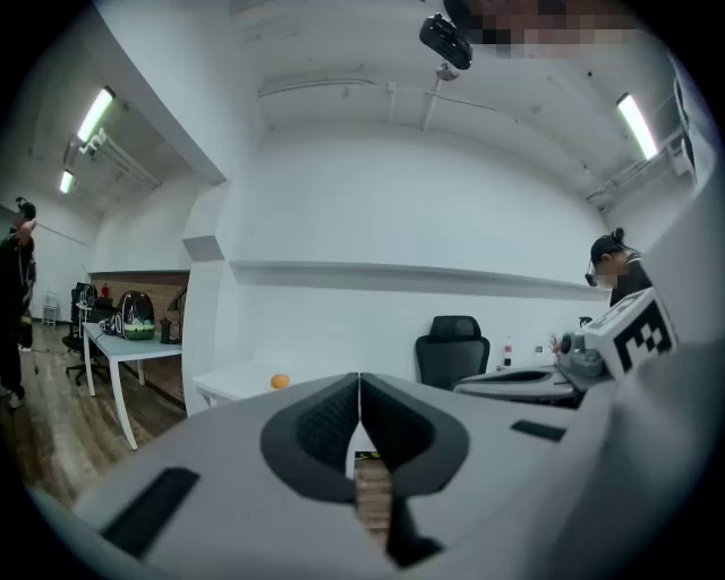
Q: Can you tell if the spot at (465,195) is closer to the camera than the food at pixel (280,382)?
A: No.
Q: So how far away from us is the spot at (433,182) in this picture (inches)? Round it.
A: The spot at (433,182) sits about 47in away.
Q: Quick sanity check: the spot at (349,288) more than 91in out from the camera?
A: No.
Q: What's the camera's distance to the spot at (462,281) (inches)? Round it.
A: Roughly 49in from the viewpoint.
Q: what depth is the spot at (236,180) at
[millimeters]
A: That's 1081mm.
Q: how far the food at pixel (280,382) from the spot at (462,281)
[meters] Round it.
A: The distance is about 1.39m.
